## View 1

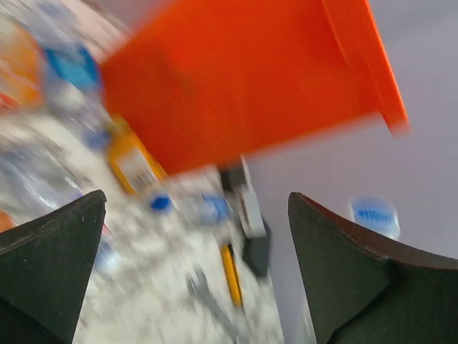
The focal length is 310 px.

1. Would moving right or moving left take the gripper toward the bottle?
Left
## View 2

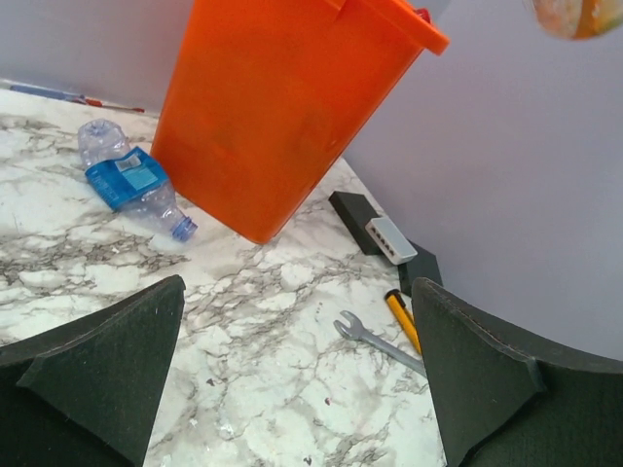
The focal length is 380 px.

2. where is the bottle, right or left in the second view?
Left
